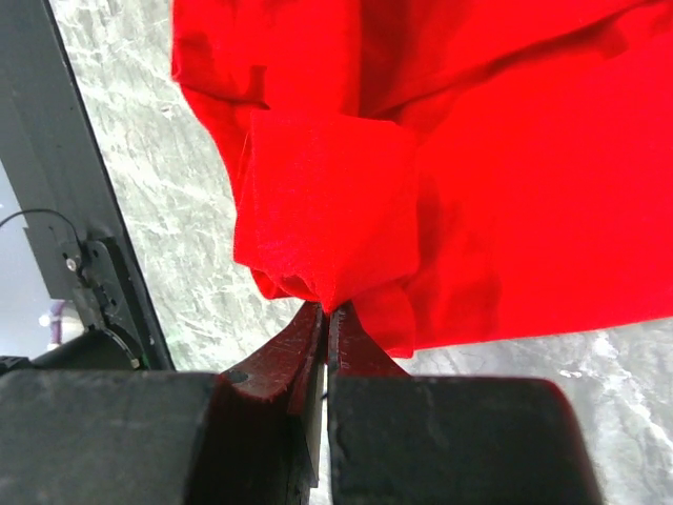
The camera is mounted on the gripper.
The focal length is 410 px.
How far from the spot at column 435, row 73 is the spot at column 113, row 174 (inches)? Best guess: 9.2 inches.
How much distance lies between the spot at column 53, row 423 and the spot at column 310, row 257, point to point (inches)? About 3.3 inches.
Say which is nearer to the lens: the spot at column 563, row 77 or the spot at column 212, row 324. Should be the spot at column 563, row 77.
